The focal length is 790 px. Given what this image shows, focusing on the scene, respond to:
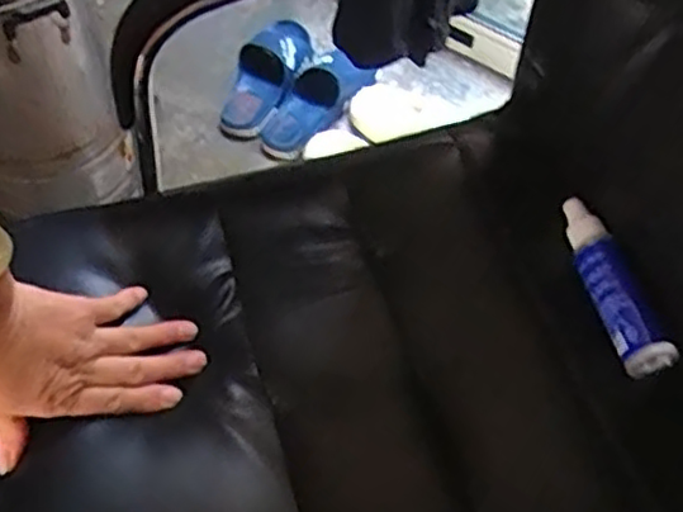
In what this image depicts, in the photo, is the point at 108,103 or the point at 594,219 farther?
the point at 108,103

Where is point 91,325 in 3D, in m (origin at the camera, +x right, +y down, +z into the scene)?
(-0.165, 0.046, 0.525)

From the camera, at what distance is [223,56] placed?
1.41m

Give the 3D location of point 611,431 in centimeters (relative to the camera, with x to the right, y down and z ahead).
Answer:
(17.6, 11.5, 51.1)

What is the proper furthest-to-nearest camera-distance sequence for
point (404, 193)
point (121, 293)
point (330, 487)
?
point (404, 193) > point (121, 293) > point (330, 487)

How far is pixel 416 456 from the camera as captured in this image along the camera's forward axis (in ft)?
1.71

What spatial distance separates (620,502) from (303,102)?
975 millimetres

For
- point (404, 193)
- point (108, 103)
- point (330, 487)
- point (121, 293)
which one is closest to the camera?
point (330, 487)

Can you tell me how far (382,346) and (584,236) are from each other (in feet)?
0.56

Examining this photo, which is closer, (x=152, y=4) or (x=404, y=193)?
(x=152, y=4)

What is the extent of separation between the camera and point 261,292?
0.59 m

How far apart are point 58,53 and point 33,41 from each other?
0.115 ft

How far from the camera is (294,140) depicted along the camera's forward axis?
1.31 metres

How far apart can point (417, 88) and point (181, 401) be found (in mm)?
924

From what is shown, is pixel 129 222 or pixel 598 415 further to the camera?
pixel 129 222

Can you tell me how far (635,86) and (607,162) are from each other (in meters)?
0.06

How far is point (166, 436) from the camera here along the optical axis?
1.705 feet

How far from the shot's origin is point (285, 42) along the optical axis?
1.37 meters

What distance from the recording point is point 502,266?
586 millimetres

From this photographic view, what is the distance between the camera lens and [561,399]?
53.1 centimetres

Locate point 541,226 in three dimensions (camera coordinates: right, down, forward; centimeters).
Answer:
(15.3, -2.3, 60.1)

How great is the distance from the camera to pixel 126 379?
53.3 centimetres

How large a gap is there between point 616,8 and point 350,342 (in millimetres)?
291
